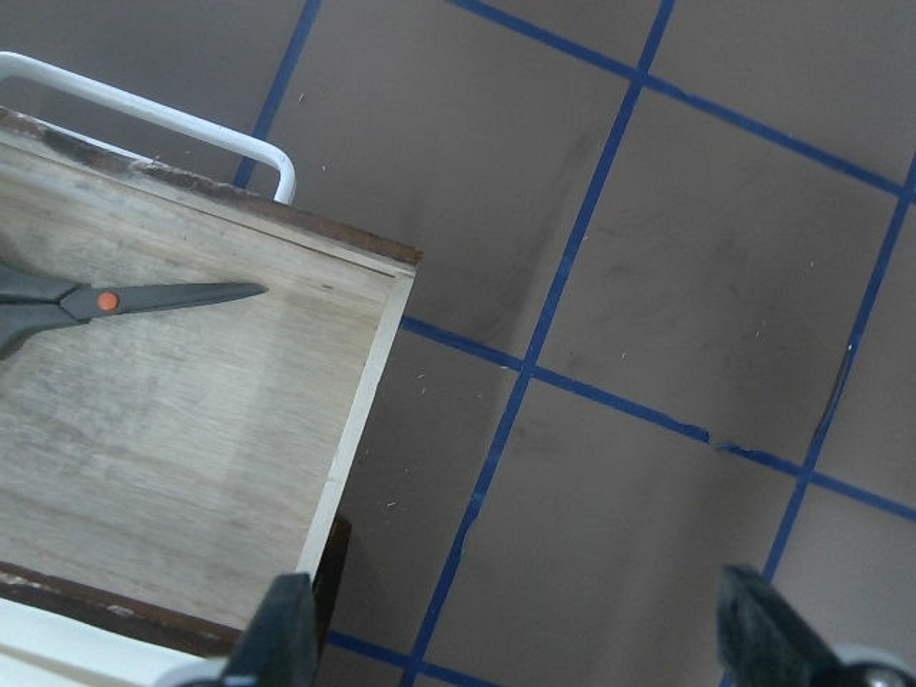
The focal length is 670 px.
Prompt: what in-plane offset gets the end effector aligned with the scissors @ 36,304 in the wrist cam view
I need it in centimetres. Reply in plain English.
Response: For the TCP to aim directly at the scissors @ 36,304, the required in-plane correction is 23.6 centimetres to the left and 6.0 centimetres up.

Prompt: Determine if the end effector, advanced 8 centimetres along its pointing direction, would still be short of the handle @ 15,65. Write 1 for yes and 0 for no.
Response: 1

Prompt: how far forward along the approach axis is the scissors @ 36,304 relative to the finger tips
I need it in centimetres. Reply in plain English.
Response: Along the tool axis, the scissors @ 36,304 sit beyond the tool tip by 19.1 centimetres.

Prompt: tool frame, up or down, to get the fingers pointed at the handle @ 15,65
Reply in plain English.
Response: In gripper coordinates, pointing straight at the handle @ 15,65 requires the gripper to move up.

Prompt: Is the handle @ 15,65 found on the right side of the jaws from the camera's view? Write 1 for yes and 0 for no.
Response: 0

